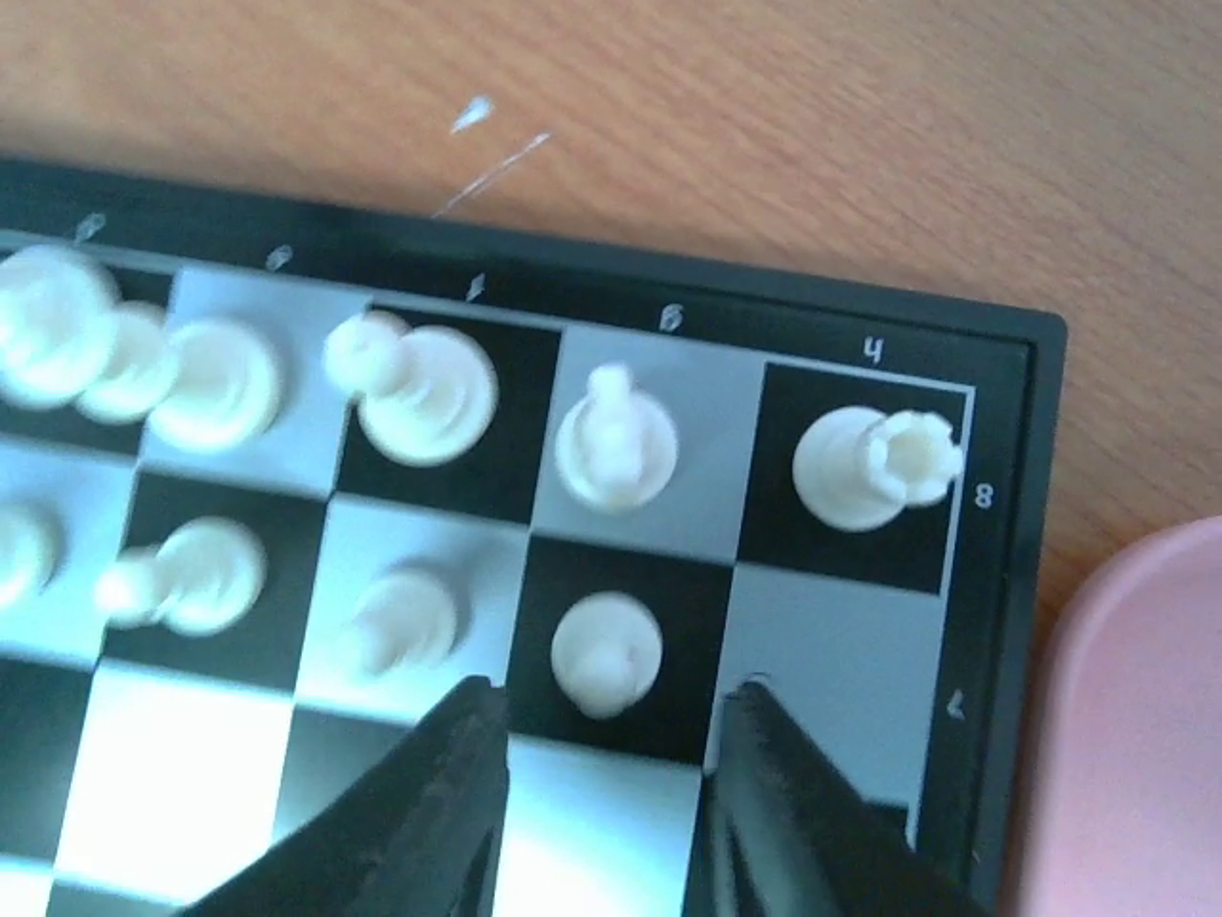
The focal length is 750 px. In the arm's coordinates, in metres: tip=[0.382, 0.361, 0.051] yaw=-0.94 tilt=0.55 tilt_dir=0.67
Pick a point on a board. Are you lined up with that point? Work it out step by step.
Board: at (163, 753)
Where the gripper would land: (622, 704)
Gap right in the image ≈ -0.070 m
Gap up in the image ≈ -0.009 m
Image right, in the arm's axes = (cos(yaw), sin(yaw)) = (cos(-0.94), sin(-0.94)) = (0.590, -0.808)
Image up, in the arm's axes = (-sin(yaw), cos(yaw)) = (0.808, 0.590)
Move = gap right × image right + gap up × image up = -0.070 × (0.590, -0.808) + (-0.009) × (0.808, 0.590) = (-0.049, 0.051) m
Goal = tip + move = (0.382, 0.361) + (-0.049, 0.051) = (0.333, 0.412) m
Length of the move = √((-0.049)² + 0.051²) = 0.071 m
Lined up (within 0.02 m)? 0.071 ≥ 0.02, so no
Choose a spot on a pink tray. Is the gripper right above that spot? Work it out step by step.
Pink tray: at (1117, 826)
Where the gripper would land: (622, 704)
Gap right in the image ≈ 0.082 m
Gap up in the image ≈ -0.024 m
Image right, in the arm's axes = (cos(yaw), sin(yaw)) = (cos(-0.94), sin(-0.94)) = (0.590, -0.808)
Image up, in the arm's axes = (-sin(yaw), cos(yaw)) = (0.808, 0.590)
Move = gap right × image right + gap up × image up = 0.082 × (0.590, -0.808) + (-0.024) × (0.808, 0.590) = (0.029, -0.080) m
Goal = tip + move = (0.382, 0.361) + (0.029, -0.080) = (0.411, 0.281) m
Length of the move = √(0.029² + (-0.080)²) = 0.085 m
Lined up (within 0.02 m)? 0.085 ≥ 0.02, so no
